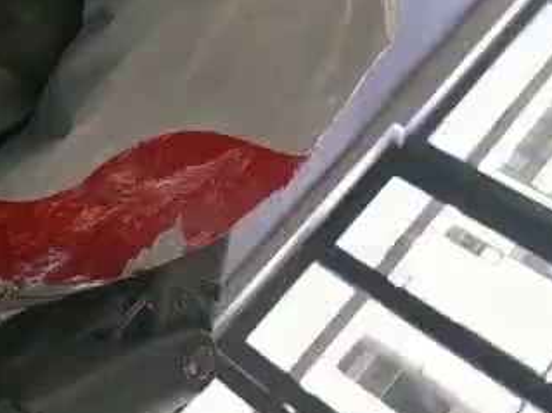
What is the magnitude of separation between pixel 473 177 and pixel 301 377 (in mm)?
1103

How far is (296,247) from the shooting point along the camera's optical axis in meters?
3.14

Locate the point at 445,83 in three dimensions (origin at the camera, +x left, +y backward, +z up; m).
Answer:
(-0.690, -3.294, 0.517)

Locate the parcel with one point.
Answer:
[175, 35]

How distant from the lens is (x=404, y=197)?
3356 mm

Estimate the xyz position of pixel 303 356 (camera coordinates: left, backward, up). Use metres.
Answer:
(-0.097, -3.082, -0.605)

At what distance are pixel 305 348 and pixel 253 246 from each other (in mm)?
478

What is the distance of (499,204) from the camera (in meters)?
3.23

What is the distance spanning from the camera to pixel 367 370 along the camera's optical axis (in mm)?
3053

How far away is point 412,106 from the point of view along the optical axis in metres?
3.24

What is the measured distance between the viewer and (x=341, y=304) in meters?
3.15

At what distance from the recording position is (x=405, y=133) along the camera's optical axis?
337.6cm

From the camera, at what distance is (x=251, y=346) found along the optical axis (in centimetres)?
306.1
